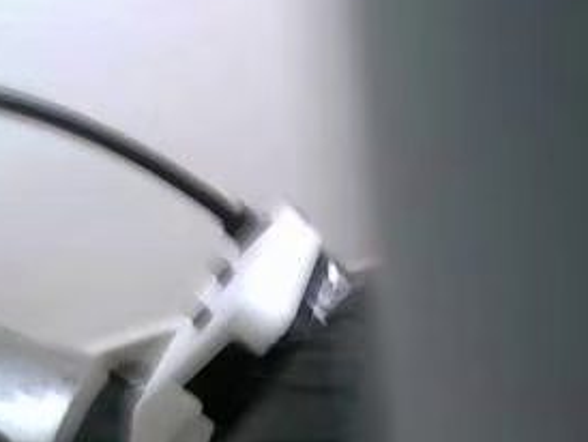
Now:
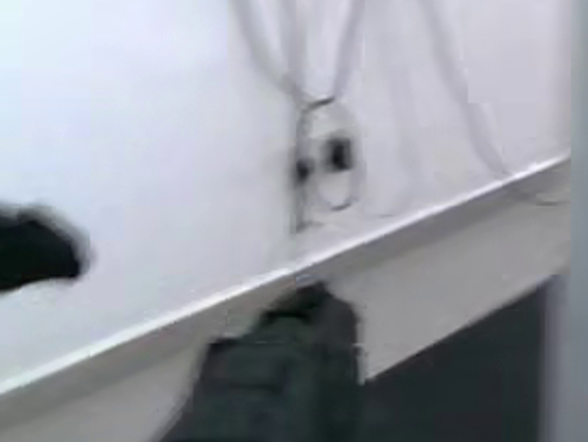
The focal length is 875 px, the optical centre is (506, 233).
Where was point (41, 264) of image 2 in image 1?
moved
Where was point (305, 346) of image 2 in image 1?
on the gripper
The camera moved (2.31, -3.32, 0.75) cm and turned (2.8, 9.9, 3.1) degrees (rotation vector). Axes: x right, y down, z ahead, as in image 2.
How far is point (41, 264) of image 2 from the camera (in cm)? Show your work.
In image 1: it moved, so can't triangulate
Depth ≈ 20.0 cm
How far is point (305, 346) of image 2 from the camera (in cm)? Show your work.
In image 1: it moves with the camera, so can't triangulate
Depth ≈ 8.8 cm
